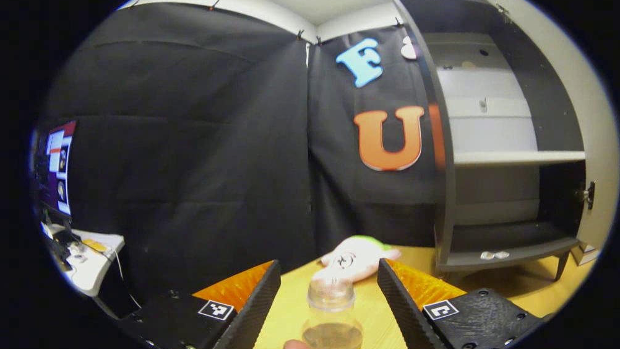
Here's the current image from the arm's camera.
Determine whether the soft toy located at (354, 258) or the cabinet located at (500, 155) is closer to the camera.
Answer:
cabinet
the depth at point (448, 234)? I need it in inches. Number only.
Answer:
9.8
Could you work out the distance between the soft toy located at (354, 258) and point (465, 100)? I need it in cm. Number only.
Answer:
61.5
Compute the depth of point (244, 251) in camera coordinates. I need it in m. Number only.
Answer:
0.801
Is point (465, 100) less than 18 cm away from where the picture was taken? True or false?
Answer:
False
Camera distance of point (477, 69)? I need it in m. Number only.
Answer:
0.384
